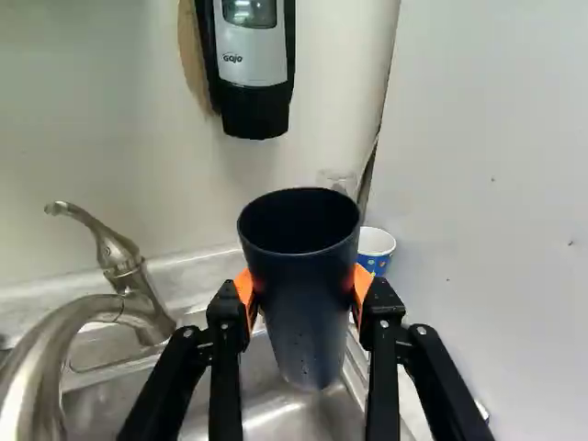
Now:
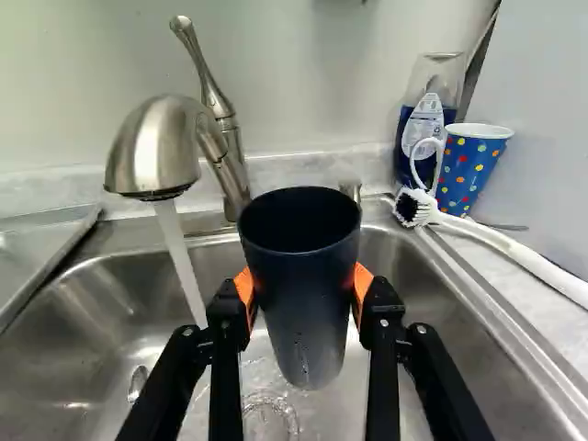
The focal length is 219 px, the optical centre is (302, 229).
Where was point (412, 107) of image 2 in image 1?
hidden
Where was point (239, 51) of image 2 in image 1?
[145, 177]
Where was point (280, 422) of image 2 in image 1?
out of view
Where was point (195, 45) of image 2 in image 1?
[81, 214]
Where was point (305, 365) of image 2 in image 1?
moved
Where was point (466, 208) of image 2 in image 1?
hidden
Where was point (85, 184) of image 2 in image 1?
out of view
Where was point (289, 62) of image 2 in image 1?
[200, 182]
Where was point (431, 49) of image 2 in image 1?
[331, 161]
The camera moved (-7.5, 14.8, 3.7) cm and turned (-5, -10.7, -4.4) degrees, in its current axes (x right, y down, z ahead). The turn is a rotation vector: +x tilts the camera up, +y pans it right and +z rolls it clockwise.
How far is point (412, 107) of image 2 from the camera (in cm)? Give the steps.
Match in image 1: hidden, so can't triangulate
Estimated depth ≈ 37.4 cm
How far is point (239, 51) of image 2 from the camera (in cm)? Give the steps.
Match in image 1: (145, 177)
Lens distortion: small
Without the rotation = (145, 177) rotated by (5, 10.7, 4.4) degrees = (202, 153)
Shift in y = 153 − 51 = 102 px
Pixels from centre = 153 − 229 = -76 px
Depth = (focal length × move down − pixels from centre × move ahead) ÷ shift = (219 × 14.8 − (-76) × 3.7) ÷ 102 = (3241.2 − (-281.2)) ÷ 102 = 3522.4 ÷ 102 = 34.5 cm
